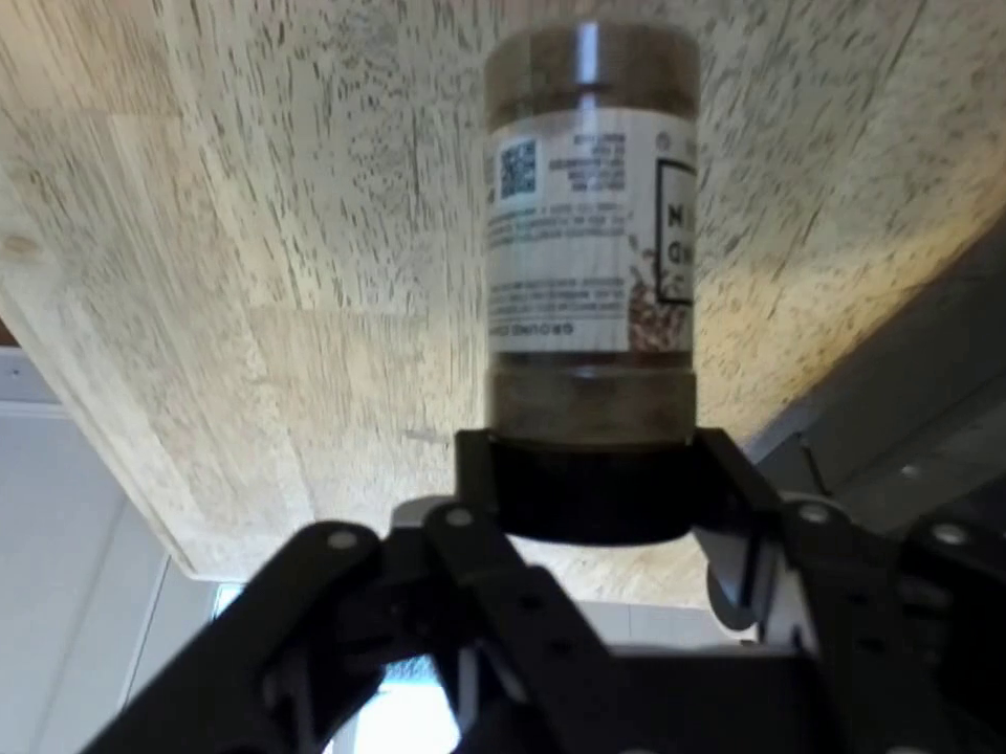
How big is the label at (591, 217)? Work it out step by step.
Real size ≈ 4.5 cm
Endpoints: (591, 109), (591, 351)
Apparent size = 351 − 109 = 242 px
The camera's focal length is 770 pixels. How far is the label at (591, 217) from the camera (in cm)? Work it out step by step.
Distance = focal length × real size / apparent size = 770 × 4.5 / 242 = 14.3 cm
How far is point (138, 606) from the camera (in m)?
1.78
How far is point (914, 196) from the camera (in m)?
0.23
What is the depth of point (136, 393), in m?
0.35
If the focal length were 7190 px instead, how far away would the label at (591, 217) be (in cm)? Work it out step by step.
Distance = focal length × real size / apparent size = 7190 × 4.5 / 242 = 133.7 cm
